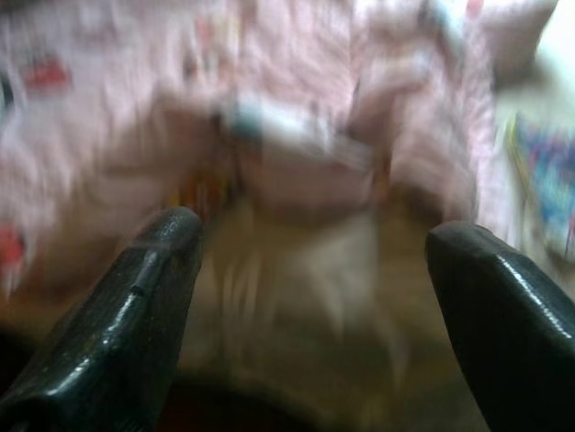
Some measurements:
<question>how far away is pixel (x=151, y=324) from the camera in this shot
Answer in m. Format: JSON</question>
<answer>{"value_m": 0.064}</answer>
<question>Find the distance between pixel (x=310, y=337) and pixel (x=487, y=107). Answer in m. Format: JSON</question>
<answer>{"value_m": 0.384}</answer>
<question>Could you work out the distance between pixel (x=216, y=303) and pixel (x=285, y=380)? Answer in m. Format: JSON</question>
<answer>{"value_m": 0.139}</answer>
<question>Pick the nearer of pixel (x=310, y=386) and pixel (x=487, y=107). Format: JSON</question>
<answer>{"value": "pixel (x=310, y=386)"}</answer>
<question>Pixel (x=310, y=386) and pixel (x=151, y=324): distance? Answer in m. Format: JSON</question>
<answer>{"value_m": 0.407}</answer>
